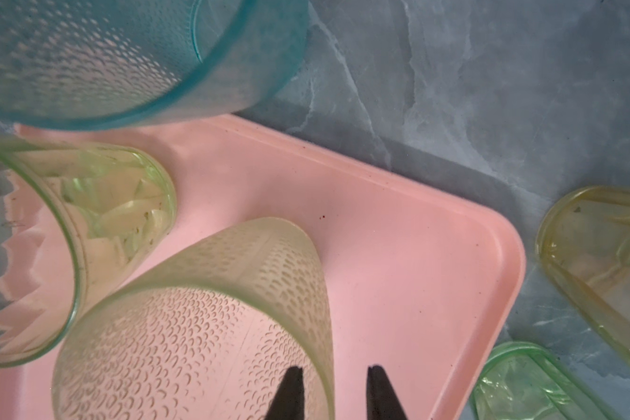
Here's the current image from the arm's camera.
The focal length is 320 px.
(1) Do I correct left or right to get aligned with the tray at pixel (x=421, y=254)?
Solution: I'm going with right.
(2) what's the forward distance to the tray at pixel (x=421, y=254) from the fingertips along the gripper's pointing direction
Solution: 8.6 centimeters from the fingertips.
